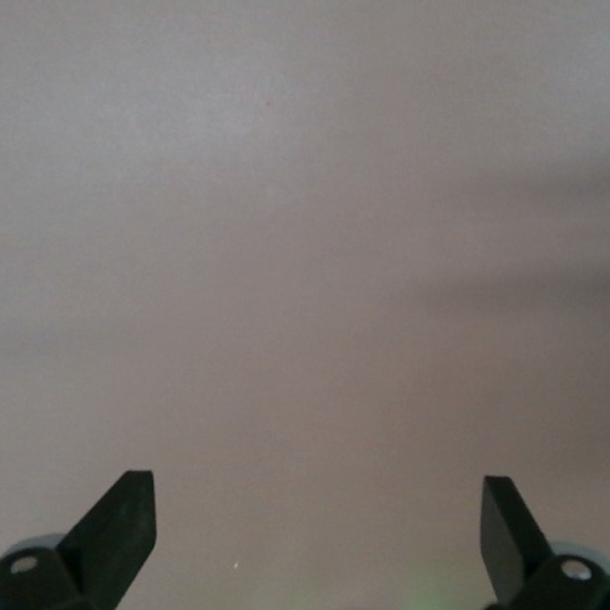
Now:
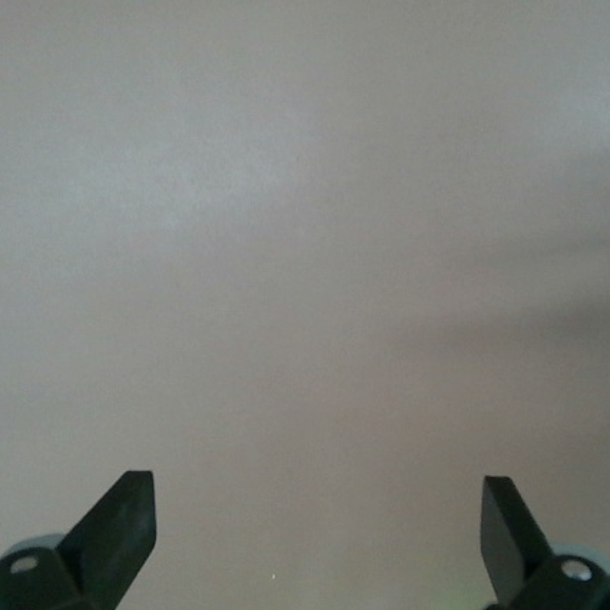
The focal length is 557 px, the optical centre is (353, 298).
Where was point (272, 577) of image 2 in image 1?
[235, 567]
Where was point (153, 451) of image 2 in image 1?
[104, 432]
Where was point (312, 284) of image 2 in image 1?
[283, 254]
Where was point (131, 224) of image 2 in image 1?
[70, 175]
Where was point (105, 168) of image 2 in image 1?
[37, 106]
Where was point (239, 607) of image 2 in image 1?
[200, 595]
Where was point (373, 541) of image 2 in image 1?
[344, 536]
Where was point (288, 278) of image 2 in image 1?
[255, 246]
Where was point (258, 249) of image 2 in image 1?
[220, 211]
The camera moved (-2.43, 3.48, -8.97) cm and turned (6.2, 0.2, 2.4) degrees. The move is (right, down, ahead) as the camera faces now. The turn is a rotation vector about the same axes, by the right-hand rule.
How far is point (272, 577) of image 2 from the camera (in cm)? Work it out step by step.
In image 1: (235, 567)
Lens distortion: small
Without the rotation = (235, 567) rotated by (-6.2, -0.2, -2.4) degrees = (239, 651)
Parallax in y = 651 - 577 = 74 px
Pixels from centre = 651 - 298 = 353 px
Depth = (focal length * move down - pixels from centre * move ahead) / parallax = (557 * 3.48 - 353 * (-8.97)) / 74 = (1938.36 - (-3166.41)) / 74 = 5104.77 / 74 = 69.0 cm
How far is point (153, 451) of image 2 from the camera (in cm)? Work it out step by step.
In image 1: (104, 432)
Lens distortion: small
Without the rotation = (104, 432) rotated by (-6.2, -0.2, -2.4) degrees = (100, 509)
Parallax in y = 509 - 451 = 58 px
Pixels from centre = 509 - 298 = 211 px
Depth = (focal length * move down - pixels from centre * move ahead) / parallax = (557 * 3.48 - 211 * (-8.97)) / 58 = (1938.36 - (-1892.67)) / 58 = 3831.03 / 58 = 66.1 cm
